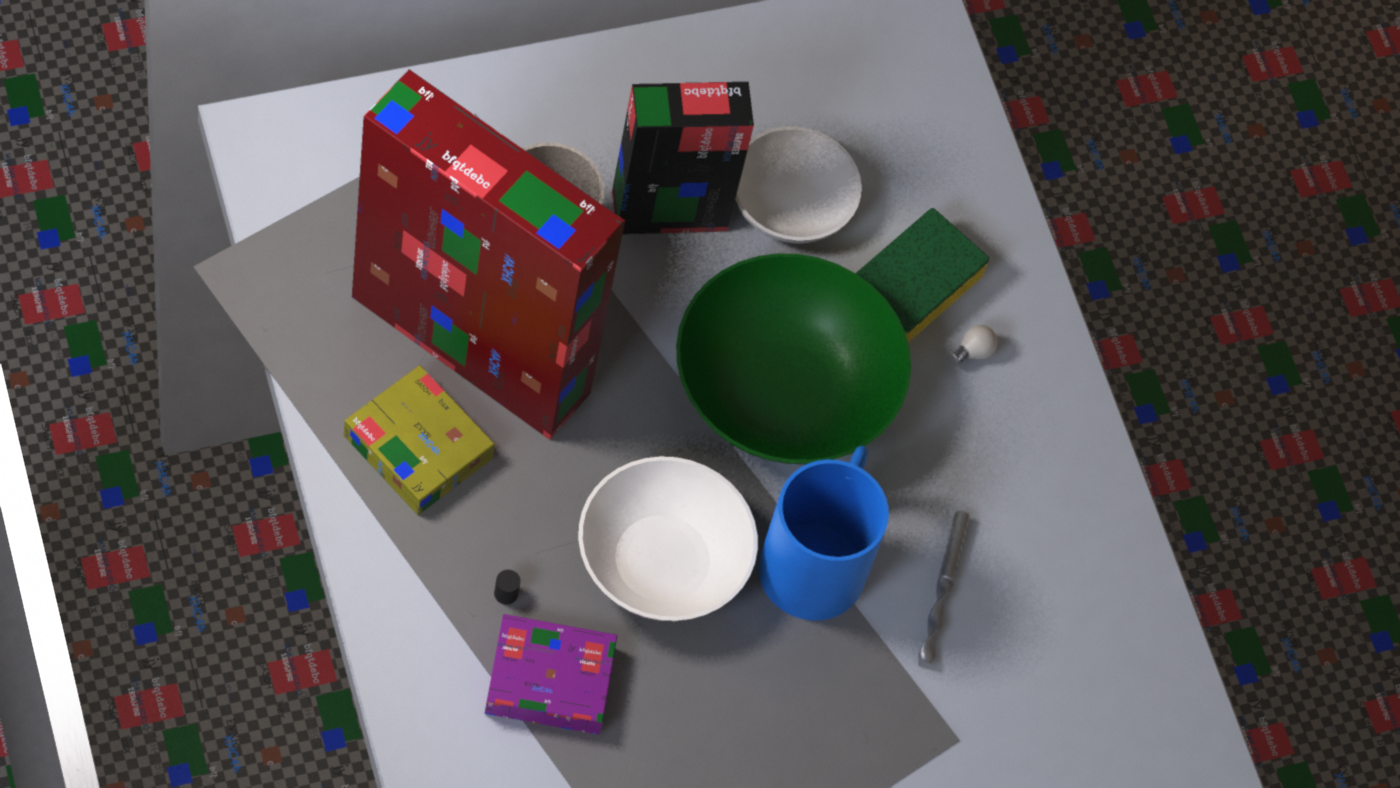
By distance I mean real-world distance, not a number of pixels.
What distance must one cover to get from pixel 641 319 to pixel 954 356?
243mm

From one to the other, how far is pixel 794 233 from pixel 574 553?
0.328 meters

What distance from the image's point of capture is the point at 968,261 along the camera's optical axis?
274.8 centimetres

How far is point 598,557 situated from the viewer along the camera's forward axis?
260.9 centimetres

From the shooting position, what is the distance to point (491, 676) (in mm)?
2547

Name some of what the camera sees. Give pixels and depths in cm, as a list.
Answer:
- cap (507, 587): 258.2 cm

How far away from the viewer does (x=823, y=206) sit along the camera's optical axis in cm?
278.6

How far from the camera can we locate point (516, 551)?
2622mm

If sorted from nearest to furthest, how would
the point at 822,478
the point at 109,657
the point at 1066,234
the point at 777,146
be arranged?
1. the point at 822,478
2. the point at 777,146
3. the point at 109,657
4. the point at 1066,234

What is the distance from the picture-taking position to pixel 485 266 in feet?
8.272

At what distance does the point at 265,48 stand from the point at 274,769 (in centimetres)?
81.8

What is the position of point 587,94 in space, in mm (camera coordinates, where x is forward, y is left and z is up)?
(2812, 89, 238)

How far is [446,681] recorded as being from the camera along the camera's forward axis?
256.9 centimetres

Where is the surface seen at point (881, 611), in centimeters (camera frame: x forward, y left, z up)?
(263.6, -13.5, -16.2)

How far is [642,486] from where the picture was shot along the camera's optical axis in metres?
2.634

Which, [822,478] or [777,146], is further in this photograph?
[777,146]

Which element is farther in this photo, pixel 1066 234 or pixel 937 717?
pixel 1066 234

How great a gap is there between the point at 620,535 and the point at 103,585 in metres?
1.045
